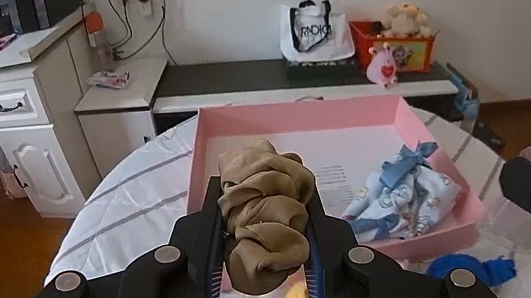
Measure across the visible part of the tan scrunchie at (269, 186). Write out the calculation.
Actual size ≈ 2.6 cm
Edges: (222, 216), (307, 216)
Size in the image = 307 - 222 = 85 px
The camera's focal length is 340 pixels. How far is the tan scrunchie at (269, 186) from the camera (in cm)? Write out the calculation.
Distance from the camera = focal length × actual size / size in the image = 340 × 2.6 / 85 = 10.4 cm
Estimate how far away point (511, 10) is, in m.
1.512
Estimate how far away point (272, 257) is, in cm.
8.7
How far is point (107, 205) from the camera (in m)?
0.357
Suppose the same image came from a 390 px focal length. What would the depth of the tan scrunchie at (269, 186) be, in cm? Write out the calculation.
Distance from the camera = focal length × actual size / size in the image = 390 × 2.6 / 85 = 11.9 cm
